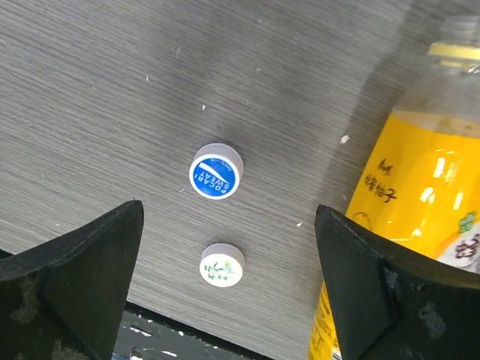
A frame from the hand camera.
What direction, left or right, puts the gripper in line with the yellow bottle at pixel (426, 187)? Right
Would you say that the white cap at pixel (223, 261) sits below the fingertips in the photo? Yes
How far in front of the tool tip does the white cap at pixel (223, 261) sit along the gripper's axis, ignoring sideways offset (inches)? 0.6 in
